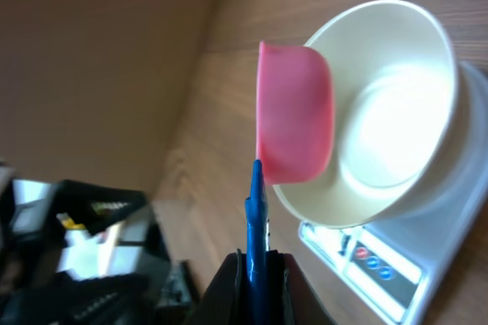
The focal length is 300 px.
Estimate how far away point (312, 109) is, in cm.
12.9
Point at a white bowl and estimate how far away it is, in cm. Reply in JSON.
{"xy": [382, 44], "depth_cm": 23.4}
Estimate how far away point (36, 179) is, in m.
0.85
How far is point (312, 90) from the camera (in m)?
0.13
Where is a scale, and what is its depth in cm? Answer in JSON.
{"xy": [389, 256], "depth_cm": 25.0}
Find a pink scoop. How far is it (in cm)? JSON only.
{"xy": [295, 87], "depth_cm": 12.9}
